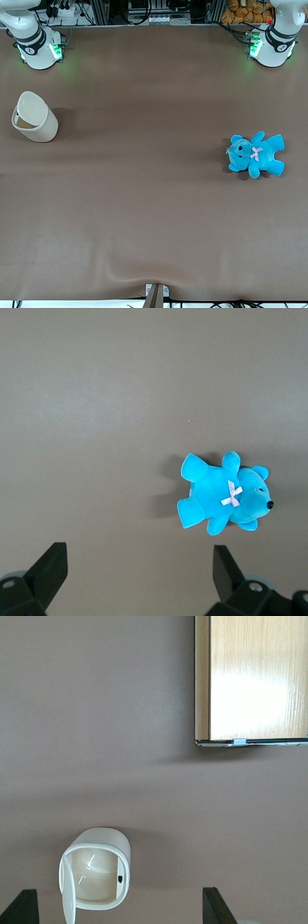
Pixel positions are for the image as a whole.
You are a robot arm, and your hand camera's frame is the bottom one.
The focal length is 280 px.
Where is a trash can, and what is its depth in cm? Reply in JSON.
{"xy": [95, 878], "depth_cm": 55.8}
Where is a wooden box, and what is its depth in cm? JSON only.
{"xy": [260, 676], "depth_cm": 42.8}
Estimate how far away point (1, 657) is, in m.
0.581
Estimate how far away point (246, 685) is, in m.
0.431
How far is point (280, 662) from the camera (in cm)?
42.1
